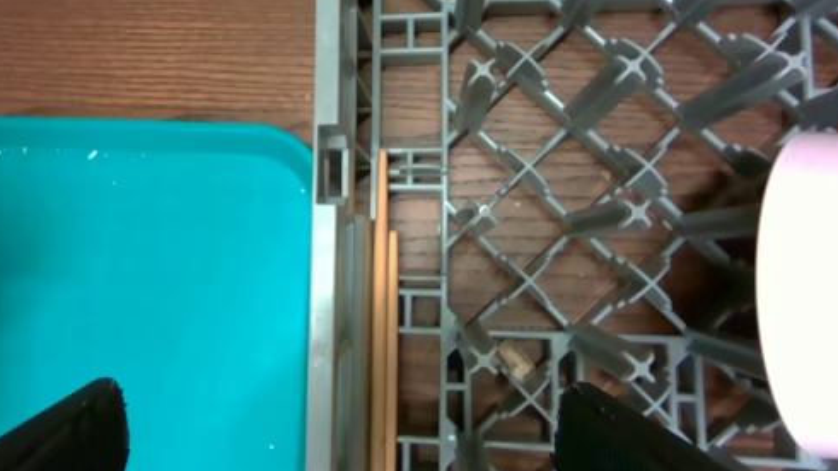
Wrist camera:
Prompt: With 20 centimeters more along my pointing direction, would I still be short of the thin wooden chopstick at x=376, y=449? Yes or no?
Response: No.

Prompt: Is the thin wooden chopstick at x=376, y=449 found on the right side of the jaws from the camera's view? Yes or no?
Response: Yes.

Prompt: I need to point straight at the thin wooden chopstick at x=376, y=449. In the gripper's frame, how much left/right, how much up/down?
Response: Right 1.6 centimeters, down 13.9 centimeters.

